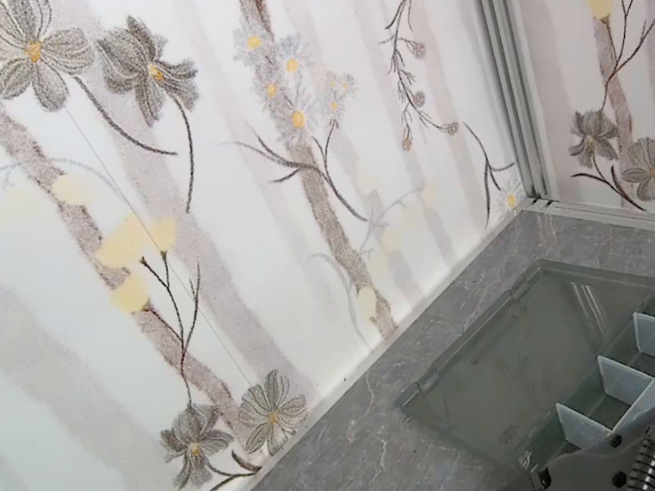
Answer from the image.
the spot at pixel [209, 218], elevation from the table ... 0.261 m
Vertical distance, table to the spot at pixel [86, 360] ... 0.220 m
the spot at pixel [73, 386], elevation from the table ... 0.207 m
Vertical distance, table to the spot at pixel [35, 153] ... 0.404 m
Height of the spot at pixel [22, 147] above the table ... 0.414 m
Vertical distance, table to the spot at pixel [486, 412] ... 0.000 m
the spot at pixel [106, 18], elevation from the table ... 0.470 m
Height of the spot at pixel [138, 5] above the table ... 0.468 m
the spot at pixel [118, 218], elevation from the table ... 0.316 m
